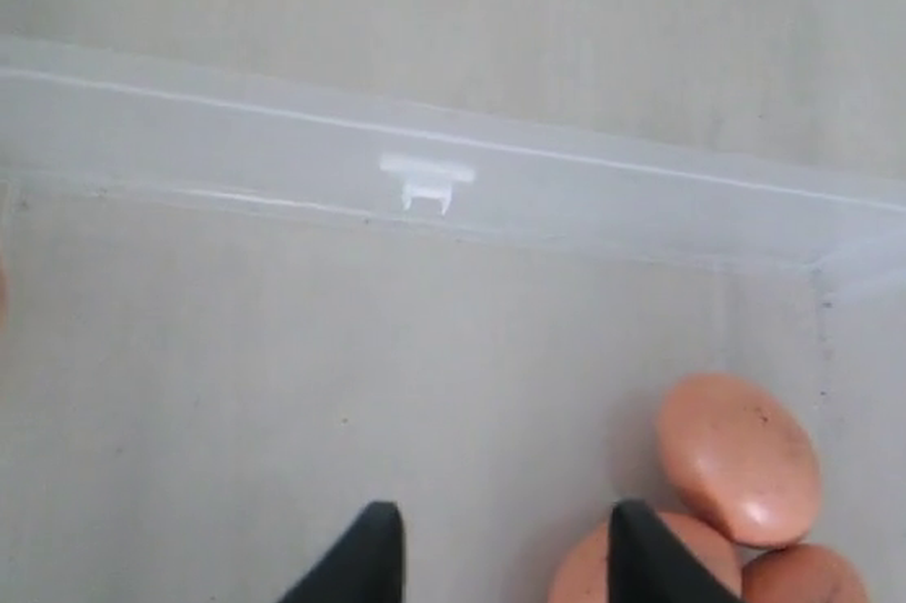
How far back from the lens is the brown egg at column 740, row 462? (in cm)
Answer:
23.9 cm
I'm wondering whether the brown egg at column 740, row 462 is less wide than 8 cm. Yes or no?
Answer:
yes
Could you estimate how far the orange-brown egg at column 805, row 589 is from the camera? (in cm)
Answer:
23.7 cm
